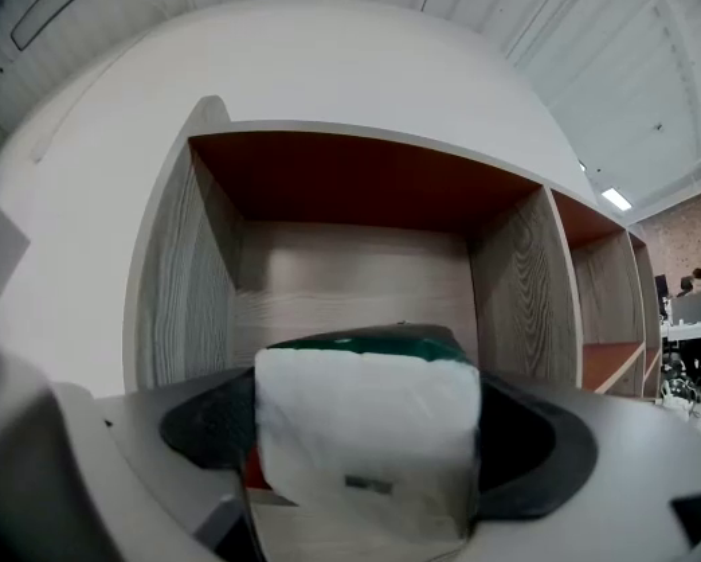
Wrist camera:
Distance, the wooden shelf at (331,283) to the spot at pixel (328,164)?
0.126 m
What's the range from the camera to the spot at pixel (515,166)?
I'd say 0.132 m.
Please report the distance between the lens and the wooden shelf at (331,283).
The wooden shelf at (331,283) sits about 0.229 m away.
What depth does the camera see the spot at pixel (328,164) at?
Close to 0.142 m.
Measure how far the spot at pixel (282,117) and the spot at pixel (528,307) are from each other.
Close to 0.430 m.
Work out how far the spot at pixel (527,140) is from the spot at pixel (515,166).
Just about 0.480 m.
Tell me how far into the scene the spot at pixel (447,382) sits, measured from the camera.
Roughly 0.060 m.
What's the distance from my viewpoint to the spot at pixel (527,140)?
It's about 0.360 m away.
